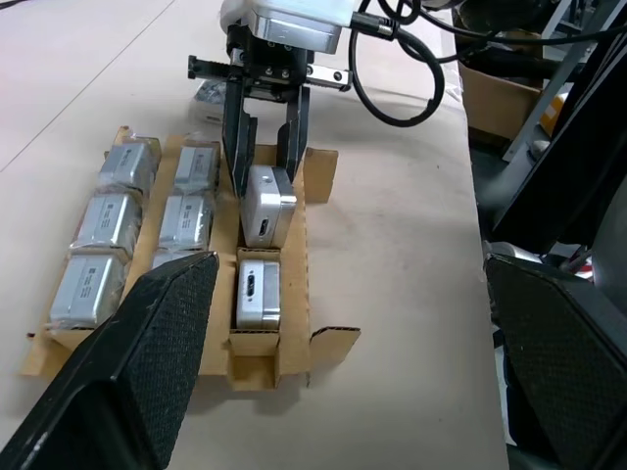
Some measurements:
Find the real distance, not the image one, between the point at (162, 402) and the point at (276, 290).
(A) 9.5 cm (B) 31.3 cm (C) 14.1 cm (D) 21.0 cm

C

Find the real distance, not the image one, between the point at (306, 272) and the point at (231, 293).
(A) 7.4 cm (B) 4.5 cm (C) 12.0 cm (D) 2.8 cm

B

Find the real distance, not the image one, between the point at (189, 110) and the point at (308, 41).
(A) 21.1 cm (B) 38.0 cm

A

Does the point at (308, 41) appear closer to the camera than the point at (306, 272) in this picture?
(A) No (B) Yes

B

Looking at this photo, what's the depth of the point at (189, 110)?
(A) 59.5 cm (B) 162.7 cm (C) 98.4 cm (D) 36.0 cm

D

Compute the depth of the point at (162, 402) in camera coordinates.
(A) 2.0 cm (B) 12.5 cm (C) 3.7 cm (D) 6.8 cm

D

